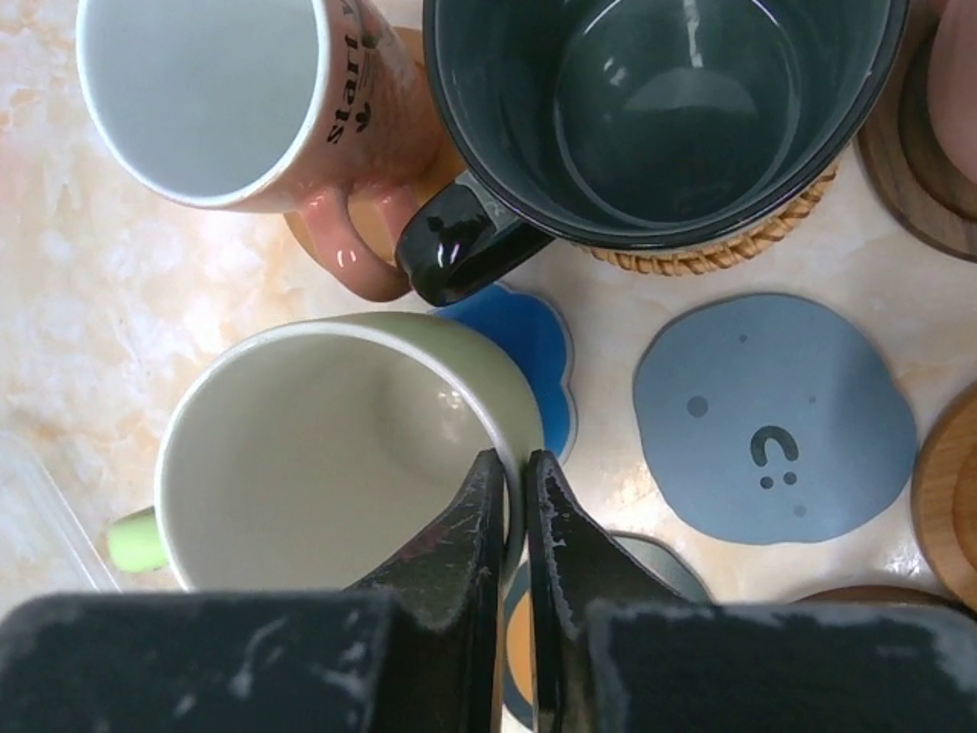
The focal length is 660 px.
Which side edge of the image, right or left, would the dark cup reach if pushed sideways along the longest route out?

left

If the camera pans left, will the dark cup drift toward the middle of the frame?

no

